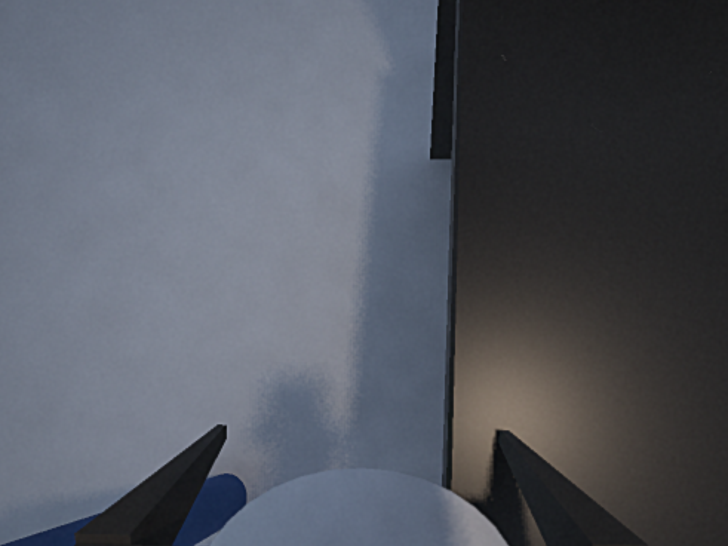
Q1. distance from camera to point (724, 319)? No need to be exact.
A1. 16 centimeters

Q2. Does point (71, 184) appear deeper in the image than point (27, 352)?
A2. Yes

Q3. From the camera, how far is point (329, 3)? No need to be exact.
A3. 114 centimeters

Q4. I want the one farther from the camera, point (233, 263) or point (107, 155).
A4. Point (107, 155)

Q5. I need the actual distance from point (329, 3) to point (27, 352), not the on-screen one. No need to be exact.
A5. 116 centimeters

Q6. From this vantage point, how far off is point (154, 255)? No need to be exact.
A6. 95 centimeters

Q7. Straight-line distance, point (154, 255) to point (724, 319)? No need to be exact.
A7. 102 centimeters

